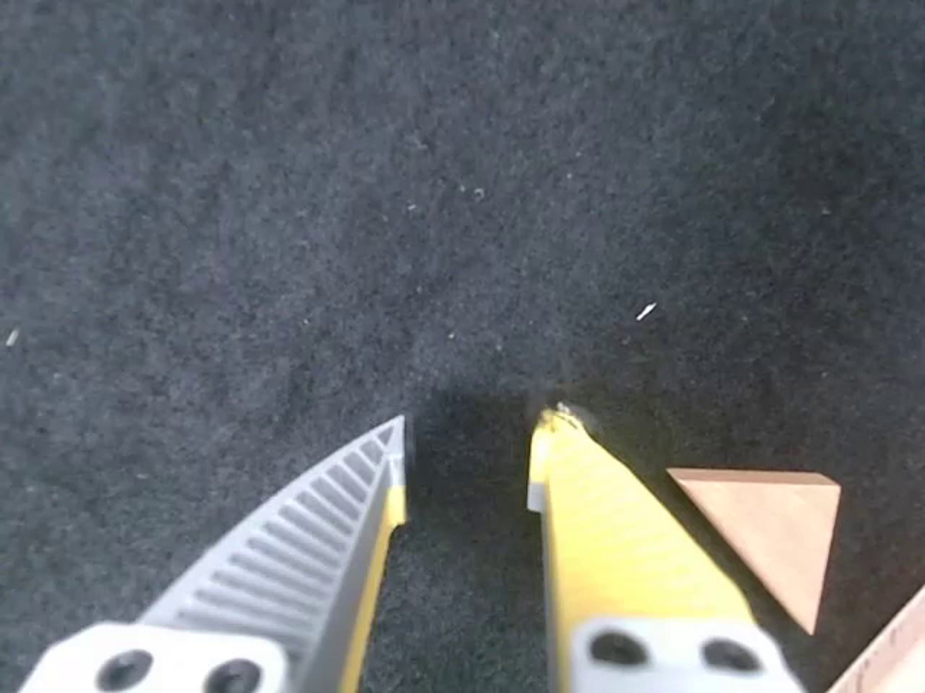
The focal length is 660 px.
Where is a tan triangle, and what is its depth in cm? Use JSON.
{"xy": [775, 516], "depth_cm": 13.3}
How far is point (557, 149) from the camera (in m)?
0.122
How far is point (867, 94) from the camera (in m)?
0.124
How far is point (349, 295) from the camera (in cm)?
12.5
